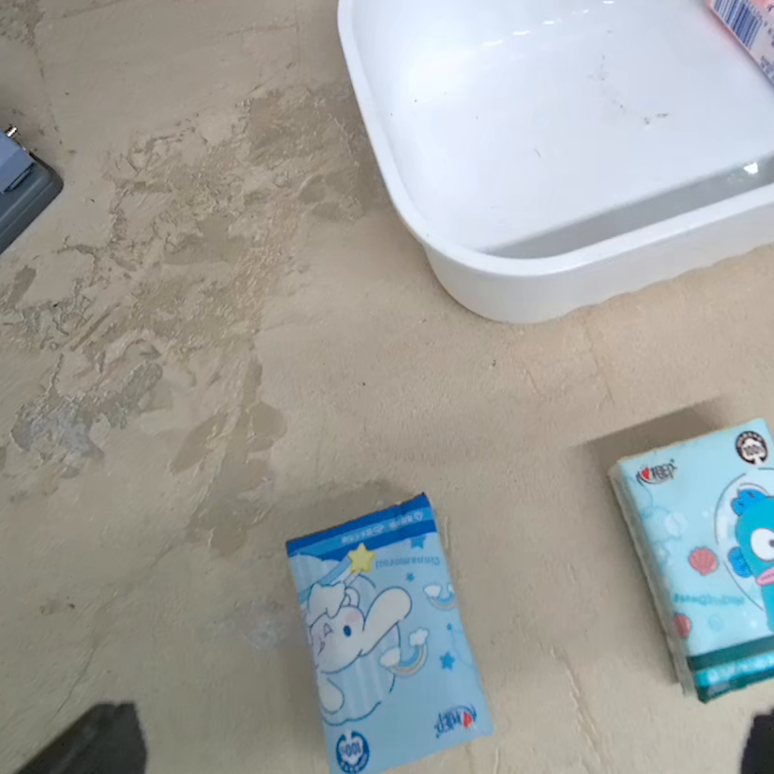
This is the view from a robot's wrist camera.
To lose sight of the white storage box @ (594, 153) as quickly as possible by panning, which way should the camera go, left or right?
left

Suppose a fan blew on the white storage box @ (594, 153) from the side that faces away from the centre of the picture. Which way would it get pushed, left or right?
left

